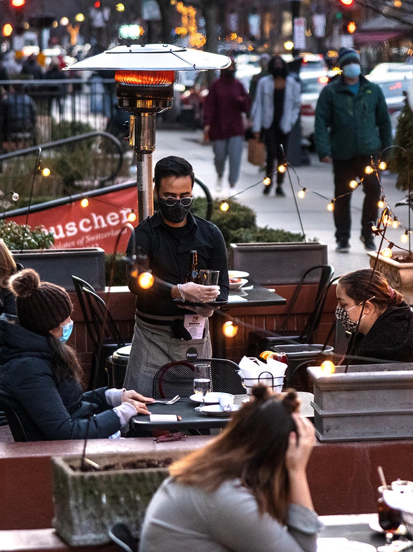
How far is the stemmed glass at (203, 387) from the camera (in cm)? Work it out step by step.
Edges: (202, 362), (202, 406)
Actual size ≈ 20.1 cm
Apparent size = 406 − 362 = 44 px
Focal length ≈ 2220 px
Distance from the camera = focal length × actual size ÷ apparent size = 2220 × 20.1 ÷ 44 = 1014.1 cm
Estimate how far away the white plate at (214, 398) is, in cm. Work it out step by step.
Edges: (189, 399), (234, 396)
Actual size ≈ 20.2 cm
Apparent size = √((234 − 189)² + (399 − 396)²) = 45 px
Distance from the camera = focal length × actual size ÷ apparent size = 2220 × 20.2 ÷ 45 = 996.5 cm
